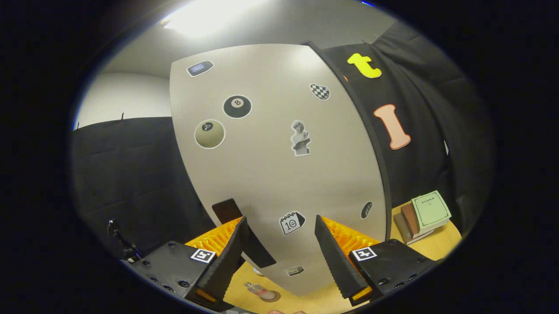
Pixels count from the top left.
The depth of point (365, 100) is 25.7 inches.
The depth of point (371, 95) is 25.0 inches.
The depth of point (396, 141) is 23.9 inches.
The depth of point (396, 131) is 23.7 inches.
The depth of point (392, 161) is 24.5 inches.
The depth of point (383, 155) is 25.3 inches.
